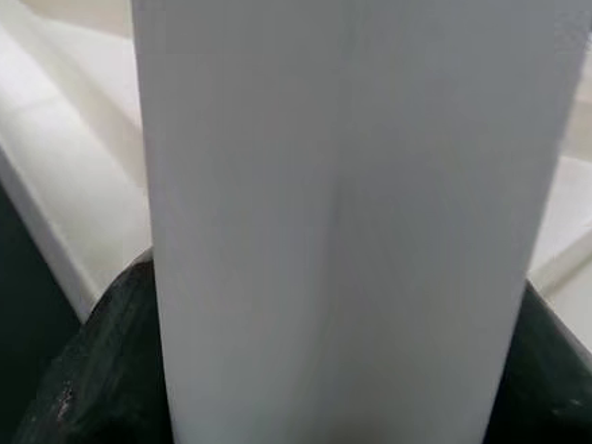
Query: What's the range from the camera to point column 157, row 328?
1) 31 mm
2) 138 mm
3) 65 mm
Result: 3
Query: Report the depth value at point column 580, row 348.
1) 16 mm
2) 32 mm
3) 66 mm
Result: 3
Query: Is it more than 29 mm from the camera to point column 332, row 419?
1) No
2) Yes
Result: 2
